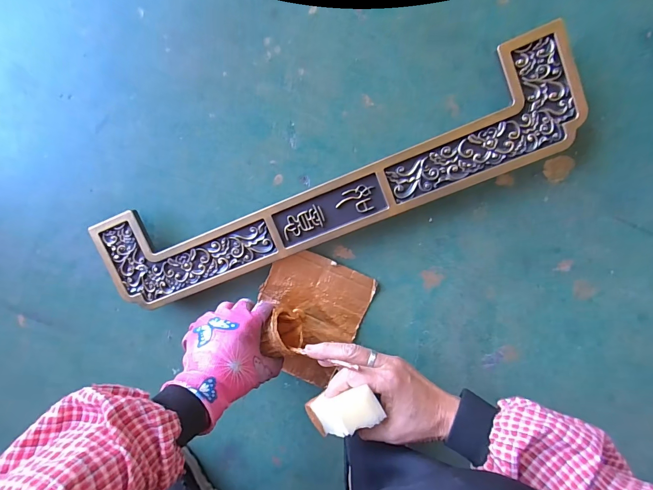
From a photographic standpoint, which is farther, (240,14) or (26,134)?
(26,134)

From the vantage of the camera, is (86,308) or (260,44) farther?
(86,308)

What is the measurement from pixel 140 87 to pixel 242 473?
0.566 m

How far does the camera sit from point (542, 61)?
0.356m

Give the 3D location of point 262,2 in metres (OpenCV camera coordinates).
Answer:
(-0.076, -0.288, 0.399)

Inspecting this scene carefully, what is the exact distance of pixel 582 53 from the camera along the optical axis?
38.4 cm

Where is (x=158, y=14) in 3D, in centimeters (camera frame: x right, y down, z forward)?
(-20.7, -28.4, 41.5)

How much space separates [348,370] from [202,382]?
0.138m

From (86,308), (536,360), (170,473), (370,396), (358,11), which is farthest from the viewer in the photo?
(86,308)

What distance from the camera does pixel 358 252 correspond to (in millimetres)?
439

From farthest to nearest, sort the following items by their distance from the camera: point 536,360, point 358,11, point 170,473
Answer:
point 536,360 > point 358,11 > point 170,473

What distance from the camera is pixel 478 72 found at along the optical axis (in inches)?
15.41

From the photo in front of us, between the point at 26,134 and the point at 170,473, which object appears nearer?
the point at 170,473

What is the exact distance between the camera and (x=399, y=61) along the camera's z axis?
0.397m

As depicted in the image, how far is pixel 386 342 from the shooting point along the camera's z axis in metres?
0.454

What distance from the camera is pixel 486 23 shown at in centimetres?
38.2

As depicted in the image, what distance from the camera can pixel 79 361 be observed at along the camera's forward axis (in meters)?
0.513

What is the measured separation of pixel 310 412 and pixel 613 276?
39.7 cm

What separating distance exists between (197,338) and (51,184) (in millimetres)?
322

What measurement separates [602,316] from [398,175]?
0.314m

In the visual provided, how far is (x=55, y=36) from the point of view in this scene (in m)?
0.428

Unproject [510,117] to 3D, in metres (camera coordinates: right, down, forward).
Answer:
(0.201, -0.139, 0.367)

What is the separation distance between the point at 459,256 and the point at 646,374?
281 mm
